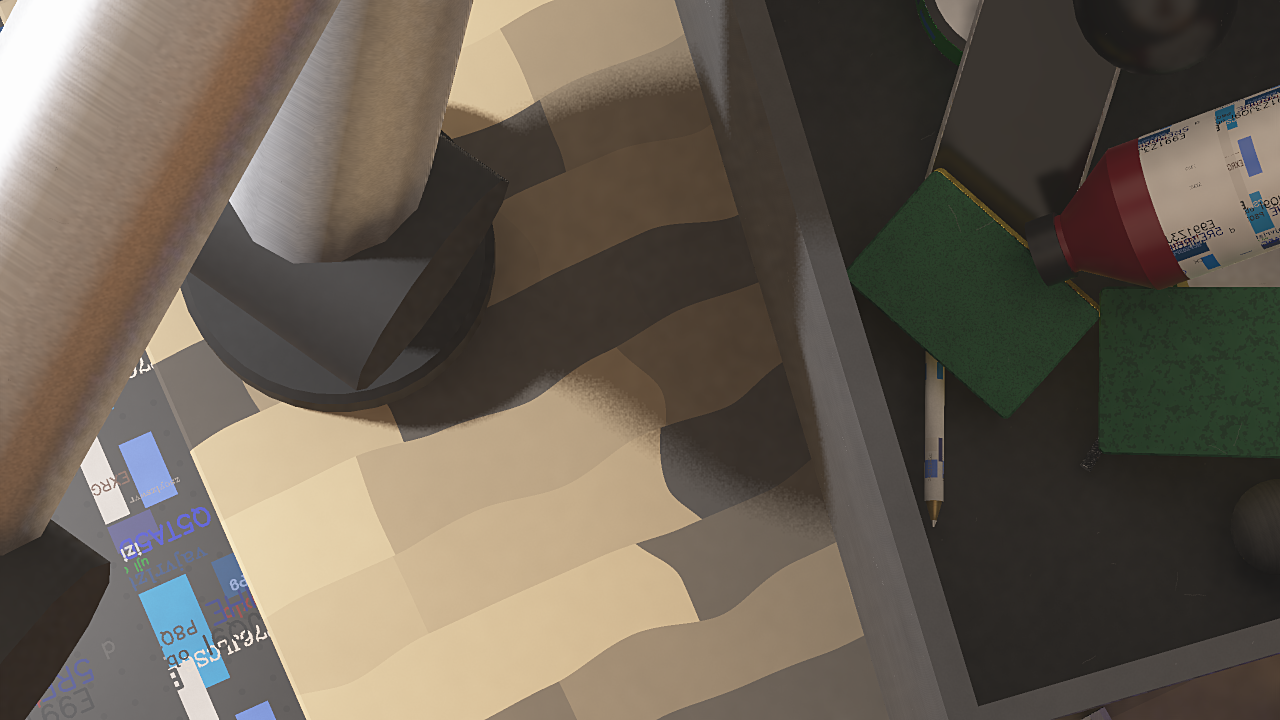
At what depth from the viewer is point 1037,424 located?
1.581 metres

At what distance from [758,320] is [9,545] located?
580 mm

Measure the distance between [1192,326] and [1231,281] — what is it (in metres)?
0.039

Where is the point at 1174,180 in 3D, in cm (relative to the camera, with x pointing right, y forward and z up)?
(22.6, 147.3, 7.6)

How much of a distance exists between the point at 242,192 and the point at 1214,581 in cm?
48.6

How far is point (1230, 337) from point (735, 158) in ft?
0.756

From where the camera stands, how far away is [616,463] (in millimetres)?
1577

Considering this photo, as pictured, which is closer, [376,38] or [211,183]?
[211,183]

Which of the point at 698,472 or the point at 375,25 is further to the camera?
the point at 698,472

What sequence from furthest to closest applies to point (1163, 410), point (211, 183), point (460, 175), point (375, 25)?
point (1163, 410), point (460, 175), point (375, 25), point (211, 183)

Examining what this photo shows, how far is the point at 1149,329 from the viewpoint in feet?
5.048

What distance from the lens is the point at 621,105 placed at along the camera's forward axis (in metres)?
1.601

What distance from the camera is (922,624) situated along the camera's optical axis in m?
1.349

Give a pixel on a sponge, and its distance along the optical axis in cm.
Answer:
(971, 293), 154.2 cm

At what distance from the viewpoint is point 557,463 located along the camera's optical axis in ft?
5.173

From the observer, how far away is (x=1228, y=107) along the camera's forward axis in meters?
1.485

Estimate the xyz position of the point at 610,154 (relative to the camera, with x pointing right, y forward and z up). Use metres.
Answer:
(-0.014, 1.598, 0.094)

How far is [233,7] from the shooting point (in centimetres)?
98.6
